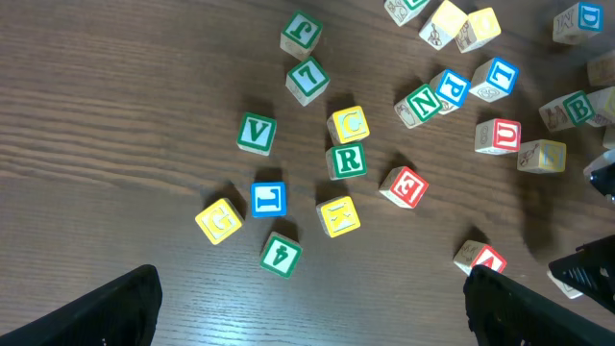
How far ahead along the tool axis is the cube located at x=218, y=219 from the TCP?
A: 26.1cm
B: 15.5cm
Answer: B
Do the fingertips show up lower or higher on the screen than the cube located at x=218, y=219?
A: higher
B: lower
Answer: B
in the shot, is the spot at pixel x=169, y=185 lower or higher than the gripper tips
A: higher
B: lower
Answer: A
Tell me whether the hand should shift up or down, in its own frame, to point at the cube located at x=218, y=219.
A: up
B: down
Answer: B
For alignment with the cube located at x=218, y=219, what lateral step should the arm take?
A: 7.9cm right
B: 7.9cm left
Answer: B
